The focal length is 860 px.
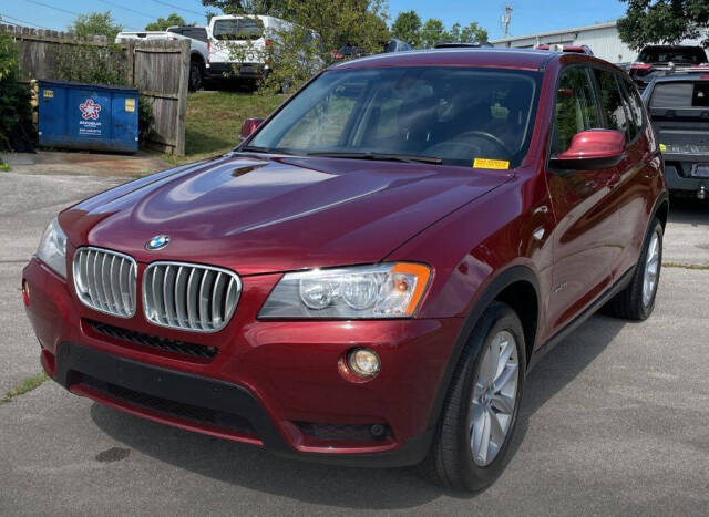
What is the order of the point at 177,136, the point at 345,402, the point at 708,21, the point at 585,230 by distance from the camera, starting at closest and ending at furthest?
the point at 345,402, the point at 585,230, the point at 177,136, the point at 708,21

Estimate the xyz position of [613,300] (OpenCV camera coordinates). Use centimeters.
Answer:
(175, 28, 579)

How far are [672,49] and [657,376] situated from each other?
20.3 m

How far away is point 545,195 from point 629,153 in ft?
5.39

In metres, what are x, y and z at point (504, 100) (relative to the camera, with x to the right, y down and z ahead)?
(0.74, -0.78, 4.21)

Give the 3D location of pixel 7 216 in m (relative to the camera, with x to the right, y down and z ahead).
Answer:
(-3.89, -0.47, 9.59)

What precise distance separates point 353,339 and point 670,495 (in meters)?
1.54

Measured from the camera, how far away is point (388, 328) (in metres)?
2.74

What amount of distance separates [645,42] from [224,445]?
101 feet

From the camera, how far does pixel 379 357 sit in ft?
8.94

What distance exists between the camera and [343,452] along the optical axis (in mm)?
2848

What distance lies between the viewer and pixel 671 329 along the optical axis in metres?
5.75

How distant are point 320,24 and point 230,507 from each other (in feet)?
48.2

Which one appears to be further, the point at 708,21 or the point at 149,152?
the point at 708,21

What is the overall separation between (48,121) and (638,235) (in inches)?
477

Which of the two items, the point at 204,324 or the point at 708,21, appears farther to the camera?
the point at 708,21

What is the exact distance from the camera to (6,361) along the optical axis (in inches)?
181

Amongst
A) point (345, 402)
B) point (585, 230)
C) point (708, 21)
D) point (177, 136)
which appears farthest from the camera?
point (708, 21)

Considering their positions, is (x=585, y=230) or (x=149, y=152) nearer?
(x=585, y=230)

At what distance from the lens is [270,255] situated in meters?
2.87

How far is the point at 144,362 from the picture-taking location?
2959mm

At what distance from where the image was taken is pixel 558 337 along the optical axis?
416 cm

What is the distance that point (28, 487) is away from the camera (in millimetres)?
3250
